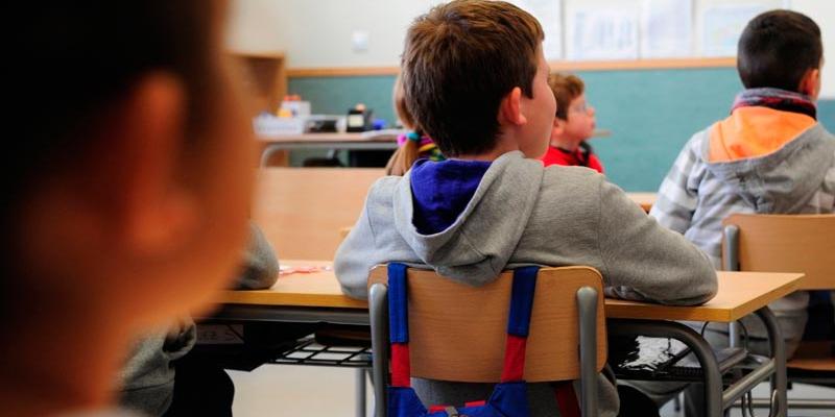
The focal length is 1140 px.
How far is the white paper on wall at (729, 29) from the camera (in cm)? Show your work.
Edge pixels: (702, 10), (765, 10)
Real size ≈ 36.2 cm
Size in the image = 765 - 702 = 63 px
Distance = focal length · real size / size in the image = 1140 · 36.2 / 63 = 655.0 cm
